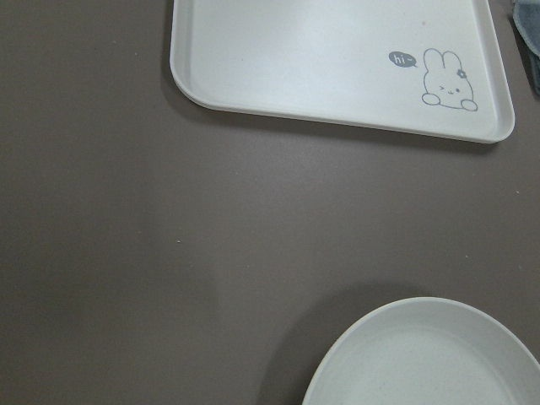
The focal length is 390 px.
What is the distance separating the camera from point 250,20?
1.071ft

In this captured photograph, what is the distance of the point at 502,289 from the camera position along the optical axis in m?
0.314

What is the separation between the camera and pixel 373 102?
13.20 inches

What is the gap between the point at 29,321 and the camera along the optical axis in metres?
0.223

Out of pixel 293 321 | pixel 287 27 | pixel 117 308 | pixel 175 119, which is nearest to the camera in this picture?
pixel 117 308

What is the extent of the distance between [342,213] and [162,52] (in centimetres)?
18.3

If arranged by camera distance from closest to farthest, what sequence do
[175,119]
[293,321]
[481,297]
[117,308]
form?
1. [117,308]
2. [293,321]
3. [175,119]
4. [481,297]

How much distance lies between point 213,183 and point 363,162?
12.3cm

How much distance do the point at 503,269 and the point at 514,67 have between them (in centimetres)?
21.6

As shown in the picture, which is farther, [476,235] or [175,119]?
[476,235]

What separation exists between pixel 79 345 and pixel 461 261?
0.277 meters

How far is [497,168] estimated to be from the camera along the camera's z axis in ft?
1.151

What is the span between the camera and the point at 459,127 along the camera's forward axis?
1.158 feet

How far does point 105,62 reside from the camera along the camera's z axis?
0.925 ft

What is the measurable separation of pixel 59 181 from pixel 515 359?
33.0 cm

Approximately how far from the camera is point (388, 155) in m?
0.323

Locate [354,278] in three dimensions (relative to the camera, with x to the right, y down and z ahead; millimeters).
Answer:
(61, 53, 283)

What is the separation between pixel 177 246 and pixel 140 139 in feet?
0.262

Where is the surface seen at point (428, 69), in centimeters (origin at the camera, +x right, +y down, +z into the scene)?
(14.7, -12.6, 36.5)

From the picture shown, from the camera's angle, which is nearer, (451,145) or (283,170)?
(283,170)

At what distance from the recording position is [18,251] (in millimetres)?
232

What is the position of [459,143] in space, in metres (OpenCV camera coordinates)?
(0.168, -0.055, 0.348)

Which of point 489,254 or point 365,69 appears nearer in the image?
point 489,254
